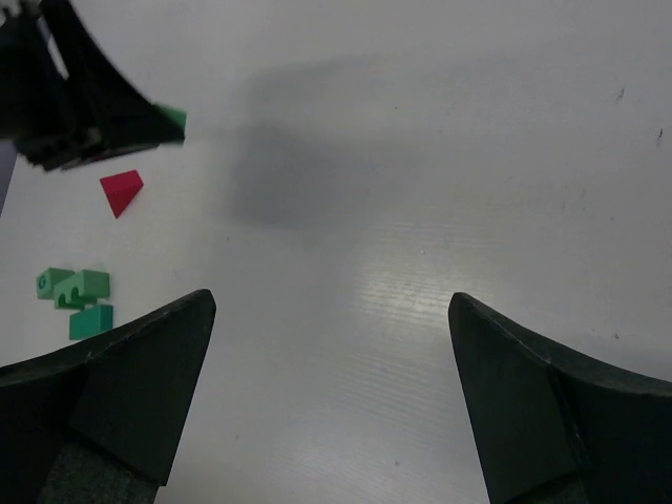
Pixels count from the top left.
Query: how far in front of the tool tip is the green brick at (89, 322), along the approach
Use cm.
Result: 14.8cm
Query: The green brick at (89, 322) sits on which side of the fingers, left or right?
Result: Left
